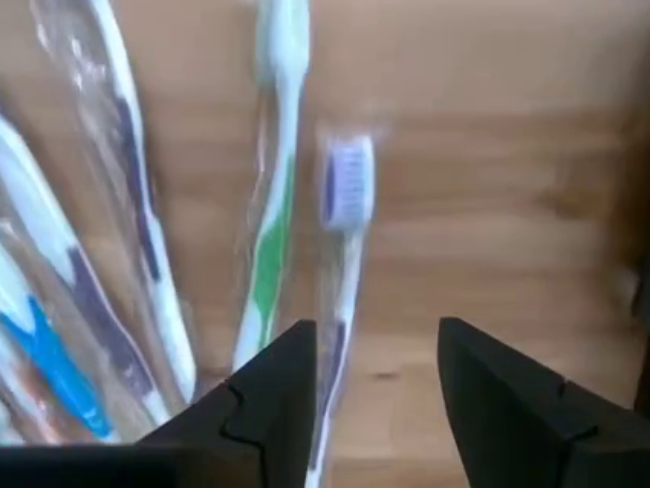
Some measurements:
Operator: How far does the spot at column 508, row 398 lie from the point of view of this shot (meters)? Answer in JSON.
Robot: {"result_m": 0.070}
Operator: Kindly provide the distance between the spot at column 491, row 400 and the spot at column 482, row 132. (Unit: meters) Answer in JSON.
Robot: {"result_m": 0.113}
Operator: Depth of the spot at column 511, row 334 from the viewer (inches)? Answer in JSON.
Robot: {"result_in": 7.2}
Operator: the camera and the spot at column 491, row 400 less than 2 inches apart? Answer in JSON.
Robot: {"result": false}
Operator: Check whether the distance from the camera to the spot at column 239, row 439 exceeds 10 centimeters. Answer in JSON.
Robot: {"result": false}
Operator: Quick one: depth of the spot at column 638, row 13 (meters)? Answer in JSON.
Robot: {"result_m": 0.158}
